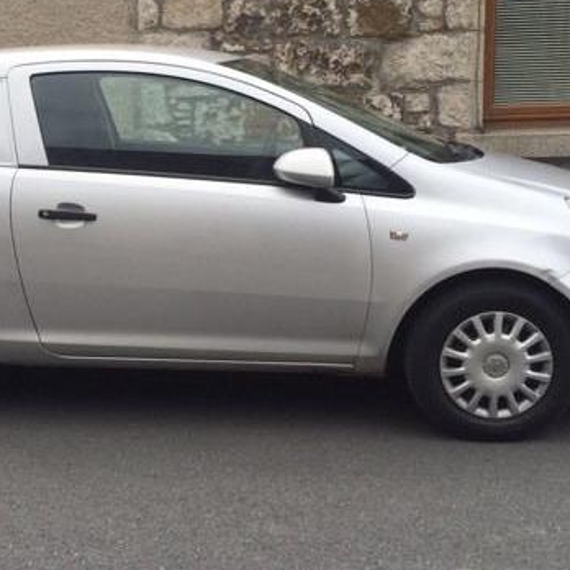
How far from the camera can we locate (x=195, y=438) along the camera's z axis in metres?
4.71

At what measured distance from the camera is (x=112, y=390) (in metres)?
5.32

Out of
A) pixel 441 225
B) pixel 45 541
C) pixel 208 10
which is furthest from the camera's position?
pixel 208 10

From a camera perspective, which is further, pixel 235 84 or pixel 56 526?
pixel 235 84

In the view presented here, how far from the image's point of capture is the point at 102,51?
188 inches

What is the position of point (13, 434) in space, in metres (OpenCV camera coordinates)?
(-1.22, 0.68, 4.73)

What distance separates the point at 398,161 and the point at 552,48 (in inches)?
167

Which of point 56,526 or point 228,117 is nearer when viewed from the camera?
point 56,526

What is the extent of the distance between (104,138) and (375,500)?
1921mm

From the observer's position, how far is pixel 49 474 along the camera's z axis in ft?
14.2

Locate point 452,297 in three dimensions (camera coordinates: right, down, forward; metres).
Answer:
(0.69, 0.05, 4.57)

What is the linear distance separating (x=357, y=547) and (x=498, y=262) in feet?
4.52

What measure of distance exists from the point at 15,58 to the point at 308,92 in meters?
1.36

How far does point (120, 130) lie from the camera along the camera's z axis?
4672mm

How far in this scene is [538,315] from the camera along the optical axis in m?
4.57

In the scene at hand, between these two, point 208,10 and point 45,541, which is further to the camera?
point 208,10

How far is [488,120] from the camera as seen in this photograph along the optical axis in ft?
27.6

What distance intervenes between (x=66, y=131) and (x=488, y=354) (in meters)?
2.05

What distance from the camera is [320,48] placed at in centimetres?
810

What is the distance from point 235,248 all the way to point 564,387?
4.86 feet

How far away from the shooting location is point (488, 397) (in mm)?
4662

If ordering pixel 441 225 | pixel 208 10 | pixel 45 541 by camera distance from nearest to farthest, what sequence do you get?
pixel 45 541, pixel 441 225, pixel 208 10

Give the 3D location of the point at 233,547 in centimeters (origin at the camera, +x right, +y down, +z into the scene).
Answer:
(-18, 90, 373)
